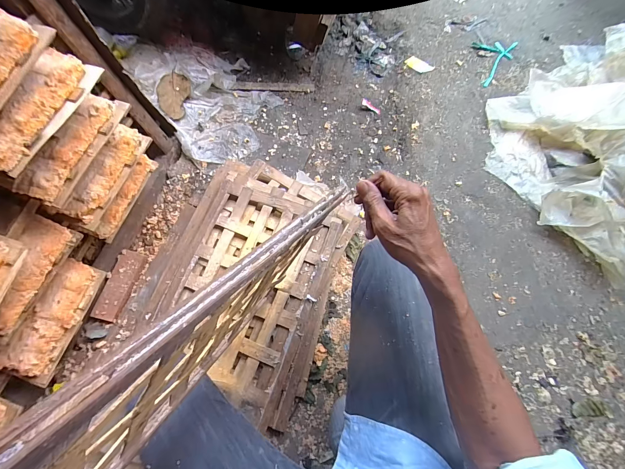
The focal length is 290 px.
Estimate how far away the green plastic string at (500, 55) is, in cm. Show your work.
Endpoints: (471, 45), (517, 45)
Physical span ≈ 17.0 cm
Span in the image = 517 - 471 = 46 px
Depth = focal length · physical span / span in the image = 290 · 17.0 / 46 = 107.2 cm
